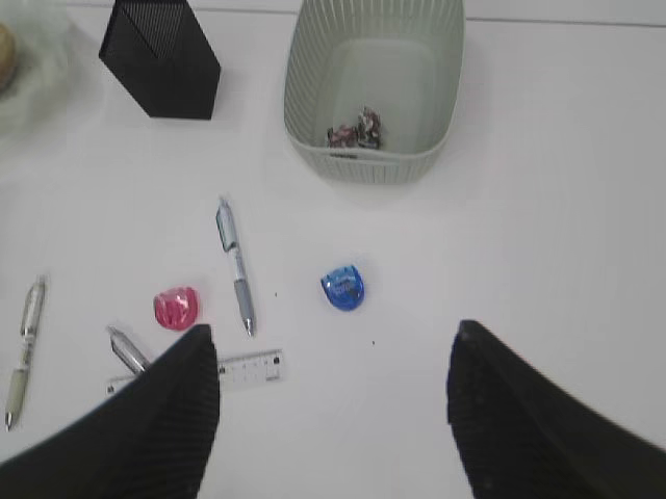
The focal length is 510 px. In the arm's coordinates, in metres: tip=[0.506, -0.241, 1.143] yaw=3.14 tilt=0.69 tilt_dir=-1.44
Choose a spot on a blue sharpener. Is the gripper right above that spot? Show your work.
Blue sharpener: pixel (343, 287)
Where the gripper would land: (366, 356)
Error right in the image ≈ -0.018 m
Error up in the image ≈ 0.062 m
Image right, in the arm's axes = (cos(yaw), sin(yaw)) = (cos(3.14), sin(3.14)) = (-1.000, 0.002)
Image up, in the arm's axes = (-sin(yaw), cos(yaw)) = (-0.002, -1.000)
Move = error right × image right + error up × image up = -0.018 × (-1.000, 0.002) + 0.062 × (-0.002, -1.000) = (0.018, -0.062) m
New position = tip + move = (0.506, -0.241) + (0.018, -0.062) = (0.524, -0.303) m
Distance to move = √(0.018² + (-0.062)²) = 0.065 m
Lined up (within 0.02 m)? 0.065 ≥ 0.02, so no
